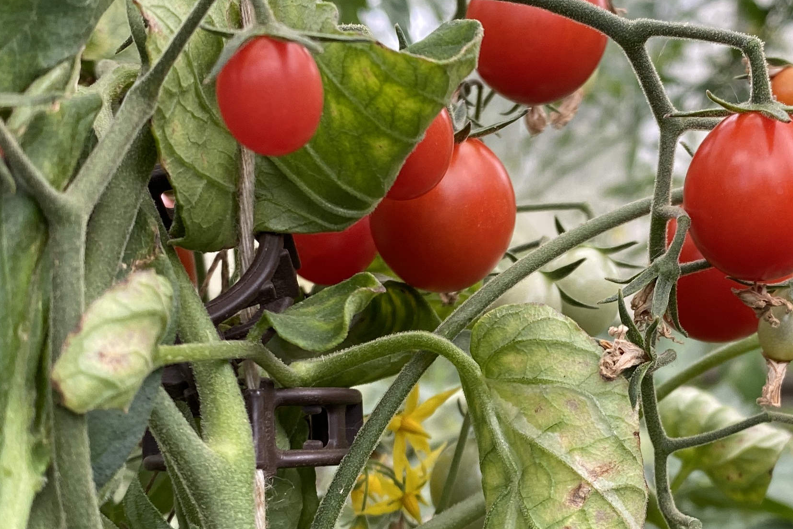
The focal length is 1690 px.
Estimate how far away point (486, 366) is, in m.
0.309
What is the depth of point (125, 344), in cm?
24.8
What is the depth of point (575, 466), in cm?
29.3
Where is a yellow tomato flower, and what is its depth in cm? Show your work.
Pixel: (414, 424)
Endpoints: (392, 466), (455, 385)
Size in pixels = √((455 − 392)² + (466 − 385)²) = 103 px
Actual size ≈ 2.4 cm
Distance from the camera = focal length × actual size ÷ size in pixels = 1690 × 2.4 ÷ 103 = 39.4 cm
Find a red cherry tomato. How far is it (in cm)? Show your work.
Pixel: (759, 197)
Endpoints: (758, 114), (759, 279)
Size in pixels = √((759 − 758)² + (279 − 114)²) = 165 px
Actual size ≈ 2.8 cm
Distance from the camera = focal length × actual size ÷ size in pixels = 1690 × 2.8 ÷ 165 = 28.7 cm
